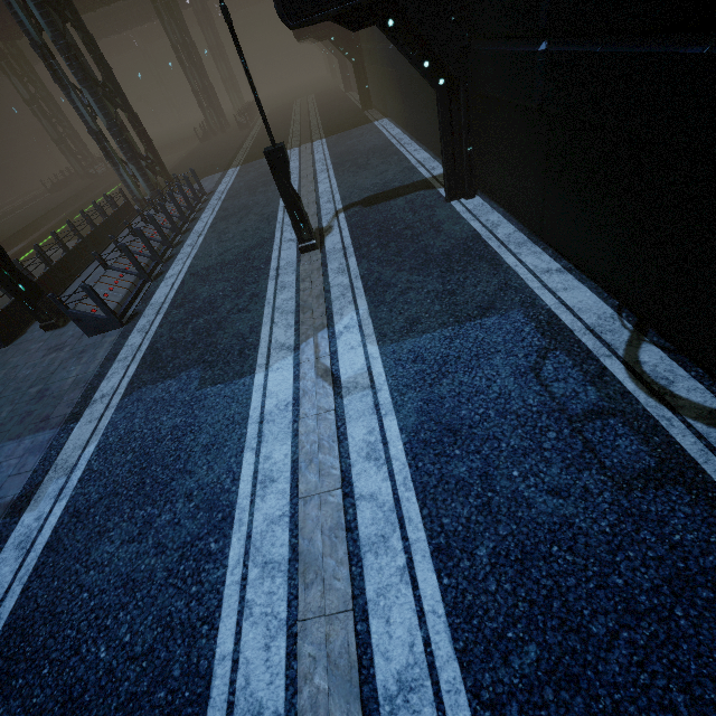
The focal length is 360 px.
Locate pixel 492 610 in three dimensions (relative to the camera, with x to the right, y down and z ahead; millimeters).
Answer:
(1184, 2216, 3145)

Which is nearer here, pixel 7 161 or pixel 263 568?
pixel 263 568

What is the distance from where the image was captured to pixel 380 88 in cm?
1967

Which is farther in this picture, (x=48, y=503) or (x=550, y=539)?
(x=48, y=503)

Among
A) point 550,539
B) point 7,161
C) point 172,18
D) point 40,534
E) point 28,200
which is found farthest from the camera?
point 7,161

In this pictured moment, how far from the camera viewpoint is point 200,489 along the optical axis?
487 cm

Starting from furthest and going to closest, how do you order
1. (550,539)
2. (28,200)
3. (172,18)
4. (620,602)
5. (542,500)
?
1. (28,200)
2. (172,18)
3. (542,500)
4. (550,539)
5. (620,602)

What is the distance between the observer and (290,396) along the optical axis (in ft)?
19.0

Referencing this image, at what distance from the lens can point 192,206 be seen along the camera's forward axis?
1522cm

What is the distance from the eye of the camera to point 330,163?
15625 mm

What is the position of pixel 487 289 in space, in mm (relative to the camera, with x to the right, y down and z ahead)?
(2329, -1240, 6453)

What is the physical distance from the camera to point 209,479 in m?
4.96

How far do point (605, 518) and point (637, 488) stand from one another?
477 mm

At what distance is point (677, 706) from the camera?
2.50 m

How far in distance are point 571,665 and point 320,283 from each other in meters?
7.16

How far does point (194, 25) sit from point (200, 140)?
124 feet

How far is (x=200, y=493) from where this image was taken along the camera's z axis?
482 centimetres

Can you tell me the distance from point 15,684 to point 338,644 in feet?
11.4

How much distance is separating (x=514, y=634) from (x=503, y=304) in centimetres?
457

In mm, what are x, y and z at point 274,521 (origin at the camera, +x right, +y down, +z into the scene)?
(-993, 1953, 4266)

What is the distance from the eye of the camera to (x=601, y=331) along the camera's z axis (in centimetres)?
508

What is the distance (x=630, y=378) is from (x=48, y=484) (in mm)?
8557

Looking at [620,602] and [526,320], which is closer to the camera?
[620,602]
